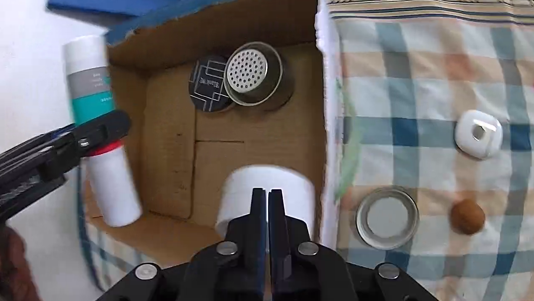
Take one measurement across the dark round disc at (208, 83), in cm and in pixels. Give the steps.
Physical size: about 7.4 cm
Endpoints: (205, 56), (212, 112)
Apparent size = sqrt((212 - 205)^2 + (112 - 56)^2) = 56 px
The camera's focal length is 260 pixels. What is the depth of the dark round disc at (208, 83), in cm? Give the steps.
Distance = focal length * physical size / apparent size = 260 * 7.4 / 56 = 34.4 cm
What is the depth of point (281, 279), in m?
0.07
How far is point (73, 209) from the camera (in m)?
0.53
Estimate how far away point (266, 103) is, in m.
0.27
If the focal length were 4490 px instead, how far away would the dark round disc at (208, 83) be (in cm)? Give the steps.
Distance = focal length * physical size / apparent size = 4490 * 7.4 / 56 = 593.3 cm
